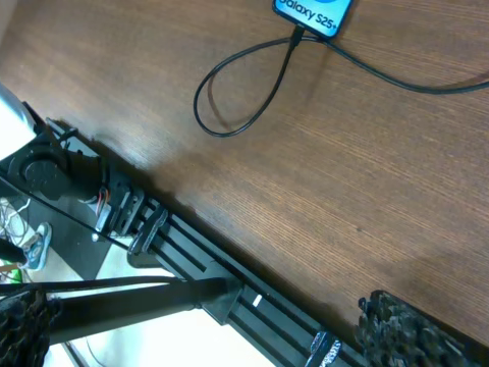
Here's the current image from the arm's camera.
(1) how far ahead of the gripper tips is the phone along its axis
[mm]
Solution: Moving straight along its axis, the tool tip reaches the level of the phone after 319 mm.
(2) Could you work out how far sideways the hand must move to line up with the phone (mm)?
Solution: To be in line with the phone, the fingertips should slide 114 mm to the right.
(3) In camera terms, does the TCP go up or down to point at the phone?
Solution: To point right at the phone, the image-frame shift for the gripper is up.
